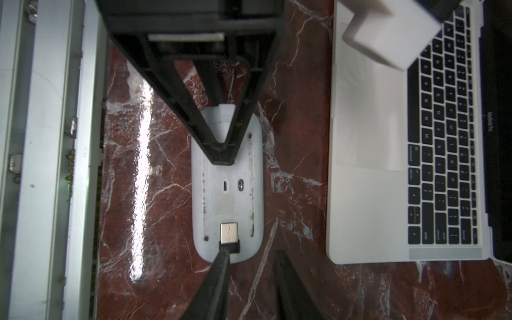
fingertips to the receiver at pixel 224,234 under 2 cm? nope
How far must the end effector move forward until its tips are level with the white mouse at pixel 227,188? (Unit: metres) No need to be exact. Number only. 0.04
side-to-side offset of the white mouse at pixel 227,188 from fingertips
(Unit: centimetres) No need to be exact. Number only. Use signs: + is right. -2
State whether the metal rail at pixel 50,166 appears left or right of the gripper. left
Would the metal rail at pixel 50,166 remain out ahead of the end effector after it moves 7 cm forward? nope
